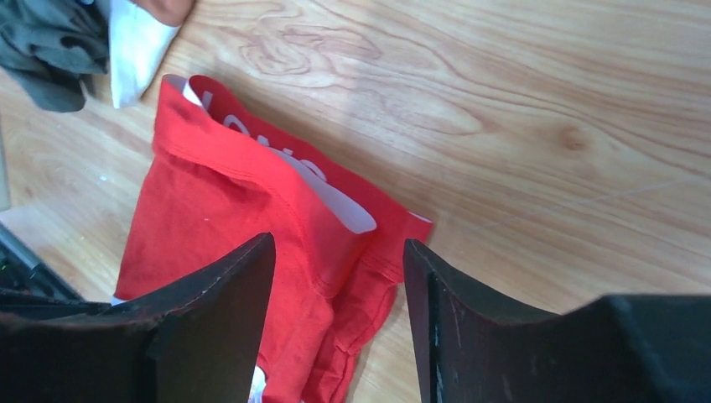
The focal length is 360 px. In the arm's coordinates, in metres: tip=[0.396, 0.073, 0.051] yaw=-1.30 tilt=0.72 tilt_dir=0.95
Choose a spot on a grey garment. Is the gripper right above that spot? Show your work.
Grey garment: pixel (53, 29)
Going straight down, the gripper lands at: (349, 234)
Offset right in the image: about -0.173 m
Offset up in the image: about 0.091 m
Image right, in the arm's axes = (cos(yaw), sin(yaw)) = (cos(-1.30), sin(-1.30)) = (0.267, -0.964)
Image up, in the arm's axes = (-sin(yaw), cos(yaw)) = (0.964, 0.267)
Move = offset right * image right + offset up * image up = -0.173 * (0.267, -0.964) + 0.091 * (0.964, 0.267) = (0.042, 0.191) m
Goal = tip + move = (0.396, 0.073) + (0.042, 0.191) = (0.438, 0.264) m
Length of the move = sqrt(0.042^2 + 0.191^2) = 0.196 m
Lined up (within 0.02 m)? 0.196 >= 0.02, so no
